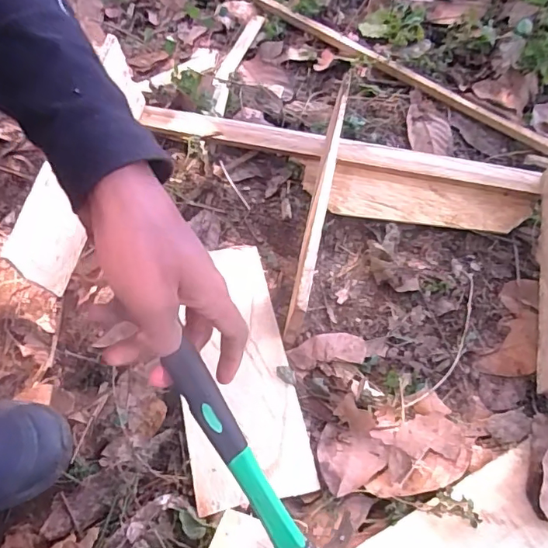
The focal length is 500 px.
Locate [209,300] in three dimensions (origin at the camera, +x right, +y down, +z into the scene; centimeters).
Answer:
(-3.8, 1.6, 29.7)

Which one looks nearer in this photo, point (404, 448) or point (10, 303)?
point (404, 448)

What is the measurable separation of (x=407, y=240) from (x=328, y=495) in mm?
351

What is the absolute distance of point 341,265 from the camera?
66.0 cm

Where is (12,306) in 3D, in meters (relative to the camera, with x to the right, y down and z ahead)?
(-0.320, 0.042, 0.618)

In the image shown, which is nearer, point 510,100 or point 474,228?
point 474,228

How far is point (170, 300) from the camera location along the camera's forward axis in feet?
0.89

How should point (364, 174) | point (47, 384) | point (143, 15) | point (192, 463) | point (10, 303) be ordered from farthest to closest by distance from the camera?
1. point (143, 15)
2. point (364, 174)
3. point (10, 303)
4. point (47, 384)
5. point (192, 463)

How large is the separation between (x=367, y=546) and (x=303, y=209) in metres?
0.42

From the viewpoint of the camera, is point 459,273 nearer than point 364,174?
Yes

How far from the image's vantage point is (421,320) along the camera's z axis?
60.2 cm

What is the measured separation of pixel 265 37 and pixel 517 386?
2.206ft

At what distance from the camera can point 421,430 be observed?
1.660 ft

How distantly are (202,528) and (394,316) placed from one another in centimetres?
32.2

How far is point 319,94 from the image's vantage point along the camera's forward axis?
79.6 centimetres

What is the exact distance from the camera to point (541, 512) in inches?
17.98

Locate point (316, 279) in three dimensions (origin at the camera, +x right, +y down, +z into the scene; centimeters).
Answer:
(5.5, 0.8, 64.6)

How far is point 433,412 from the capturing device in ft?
1.73

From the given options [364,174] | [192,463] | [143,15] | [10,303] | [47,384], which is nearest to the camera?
[192,463]

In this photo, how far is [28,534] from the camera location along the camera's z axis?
1.567 ft

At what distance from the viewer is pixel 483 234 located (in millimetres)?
667

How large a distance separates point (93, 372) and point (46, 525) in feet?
0.52

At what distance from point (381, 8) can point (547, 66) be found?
0.973 ft
